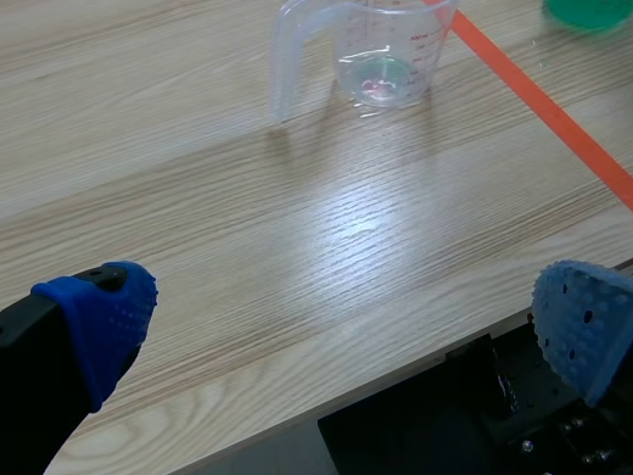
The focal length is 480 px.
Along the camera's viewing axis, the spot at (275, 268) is 29 cm out.
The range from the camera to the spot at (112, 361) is 9 cm.
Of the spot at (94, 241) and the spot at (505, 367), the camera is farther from the spot at (505, 367).
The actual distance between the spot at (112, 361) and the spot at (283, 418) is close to 17 cm.
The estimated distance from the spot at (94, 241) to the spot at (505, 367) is 39 cm.
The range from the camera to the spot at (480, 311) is 27 cm.
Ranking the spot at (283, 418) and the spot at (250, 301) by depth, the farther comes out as the spot at (250, 301).
